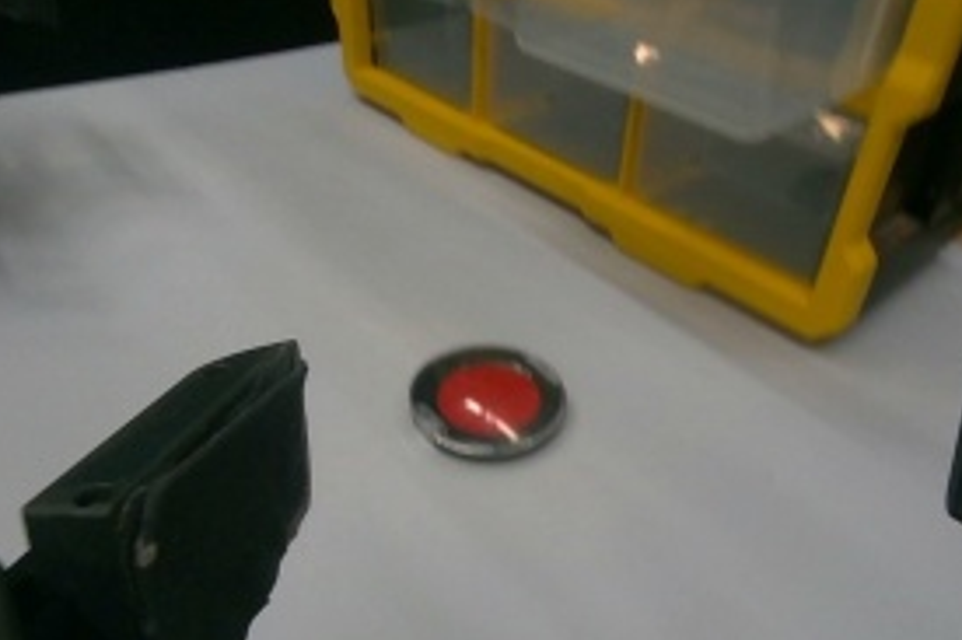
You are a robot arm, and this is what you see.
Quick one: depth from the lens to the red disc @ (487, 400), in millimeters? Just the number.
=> 295
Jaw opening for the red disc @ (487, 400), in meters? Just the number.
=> 0.039
